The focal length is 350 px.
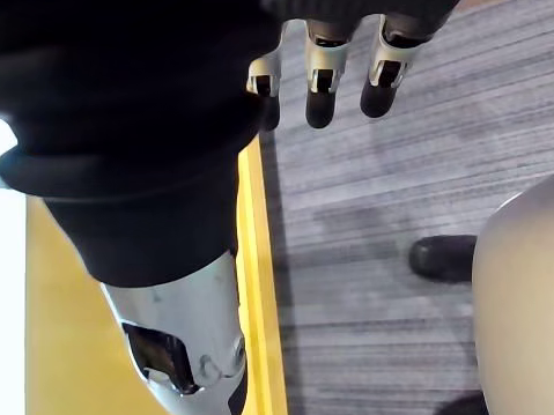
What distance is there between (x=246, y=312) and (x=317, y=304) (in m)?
0.198

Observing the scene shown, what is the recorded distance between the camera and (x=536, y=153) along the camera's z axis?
1.731 ft

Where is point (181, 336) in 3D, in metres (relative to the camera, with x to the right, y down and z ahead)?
(-0.016, 0.022, 0.060)

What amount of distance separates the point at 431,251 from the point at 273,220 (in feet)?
0.917

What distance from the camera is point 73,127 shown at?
0.045m

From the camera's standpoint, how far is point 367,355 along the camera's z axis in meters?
0.584

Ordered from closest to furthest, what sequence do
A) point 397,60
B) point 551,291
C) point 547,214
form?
point 547,214, point 551,291, point 397,60

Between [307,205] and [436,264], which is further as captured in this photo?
[307,205]

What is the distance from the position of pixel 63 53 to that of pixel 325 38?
113 mm

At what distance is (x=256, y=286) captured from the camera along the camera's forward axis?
0.467 metres

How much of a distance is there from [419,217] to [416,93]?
0.700 ft

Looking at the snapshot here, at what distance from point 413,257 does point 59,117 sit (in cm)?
59.1

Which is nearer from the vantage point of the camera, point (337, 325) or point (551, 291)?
point (551, 291)

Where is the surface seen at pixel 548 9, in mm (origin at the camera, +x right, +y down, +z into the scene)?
(416, -303, 542)

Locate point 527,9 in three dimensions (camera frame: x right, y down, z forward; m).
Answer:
(0.391, -0.309, 0.552)

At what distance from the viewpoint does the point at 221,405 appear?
0.073m

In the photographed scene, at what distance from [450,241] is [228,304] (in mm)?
560

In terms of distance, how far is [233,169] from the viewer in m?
0.060

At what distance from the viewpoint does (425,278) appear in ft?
1.848

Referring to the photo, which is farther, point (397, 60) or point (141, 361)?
point (397, 60)

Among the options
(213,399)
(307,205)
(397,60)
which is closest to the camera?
(213,399)

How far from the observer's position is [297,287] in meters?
0.642

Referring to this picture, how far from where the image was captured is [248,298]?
466 mm
